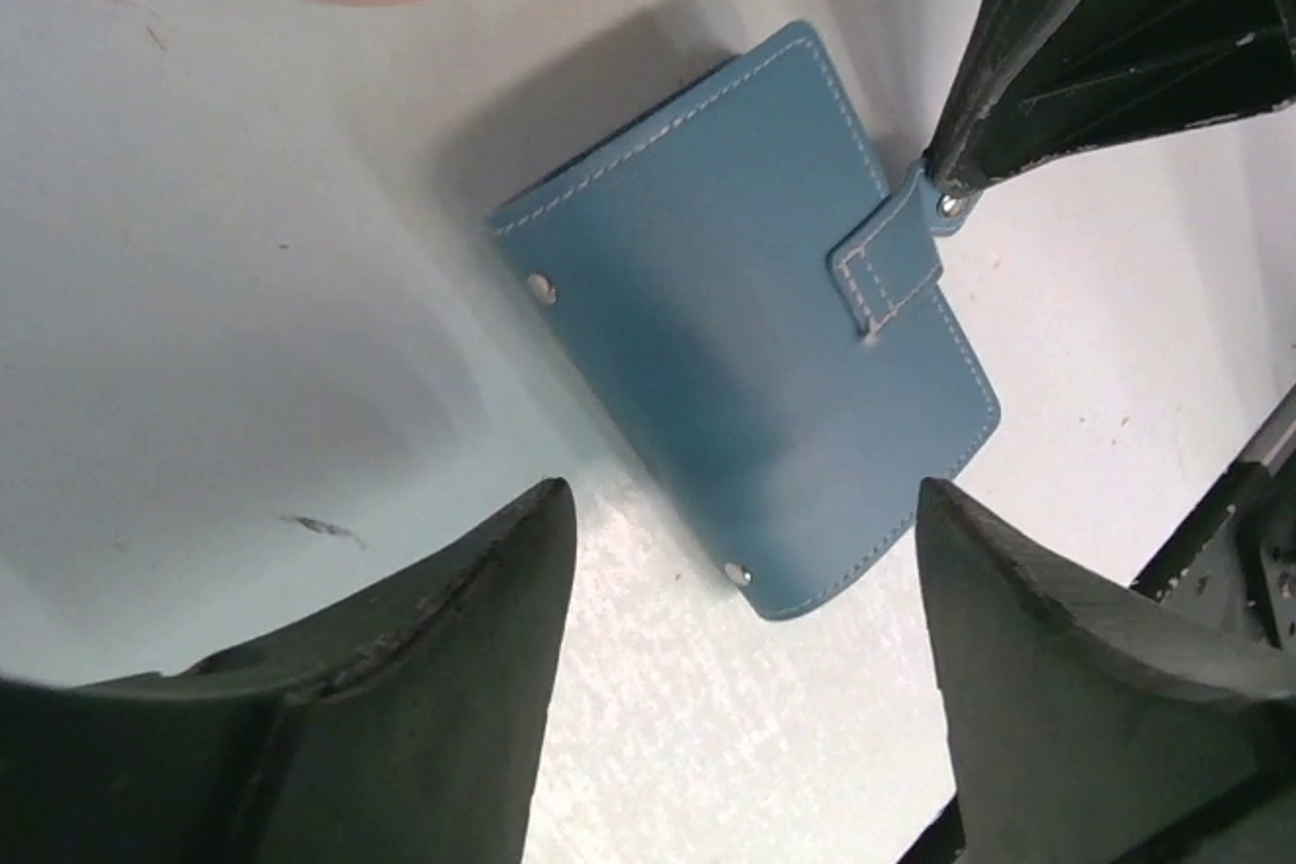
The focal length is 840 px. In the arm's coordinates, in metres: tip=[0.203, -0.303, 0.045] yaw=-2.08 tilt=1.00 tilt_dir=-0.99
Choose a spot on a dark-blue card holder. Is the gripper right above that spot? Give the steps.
Dark-blue card holder: pixel (722, 253)
Where the gripper would land: (678, 483)
Error right in the image ≈ 0.002 m
Error up in the image ≈ 0.045 m
Image right, in the arm's axes = (cos(yaw), sin(yaw)) = (cos(-2.08), sin(-2.08)) = (-0.487, -0.873)
Image up, in the arm's axes = (-sin(yaw), cos(yaw)) = (0.873, -0.487)
Move = error right · image right + error up · image up = 0.002 · (-0.487, -0.873) + 0.045 · (0.873, -0.487) = (0.038, -0.024) m
Target = tip + move = (0.203, -0.303) + (0.038, -0.024) = (0.241, -0.327) m
Distance to move = √(0.038² + (-0.024)²) = 0.045 m
Lined up (within 0.02 m)? 0.045 ≥ 0.02, so no
